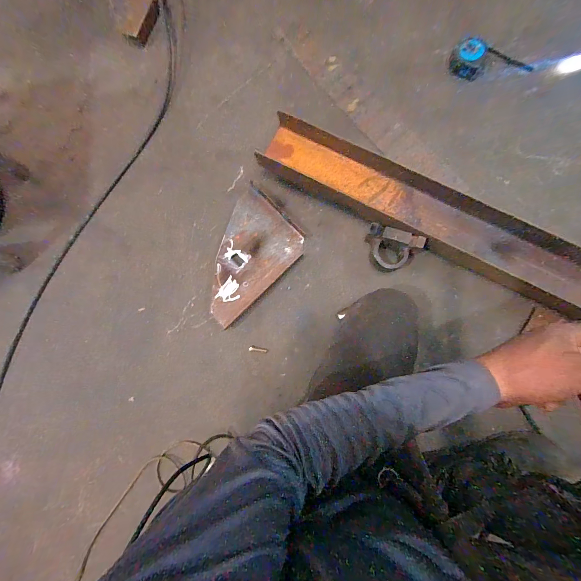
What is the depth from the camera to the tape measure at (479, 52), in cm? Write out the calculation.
Edge pixels: (466, 37), (532, 71)
True span parallel to the image plane: about 18.7 cm
Span in the image = sqrt((532 - 466)^2 + (71 - 37)^2) = 74 px
Focal length: about 280 px
Distance = focal length * true span / span in the image = 280 * 18.7 / 74 = 70.8 cm
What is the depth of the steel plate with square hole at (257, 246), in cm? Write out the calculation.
Edge pixels: (212, 316), (301, 229)
True span parallel to the image plane: about 33.3 cm
Span in the image = sqrt((301 - 212)^2 + (316 - 229)^2) = 124 px
Distance = focal length * true span / span in the image = 280 * 33.3 / 124 = 75.2 cm
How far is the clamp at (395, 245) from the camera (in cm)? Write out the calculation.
Edge pixels: (368, 231), (425, 247)
True span parallel to the image plane: about 14.1 cm
Span in the image = sqrt((425 - 368)^2 + (247 - 231)^2) = 59 px
Distance = focal length * true span / span in the image = 280 * 14.1 / 59 = 66.9 cm
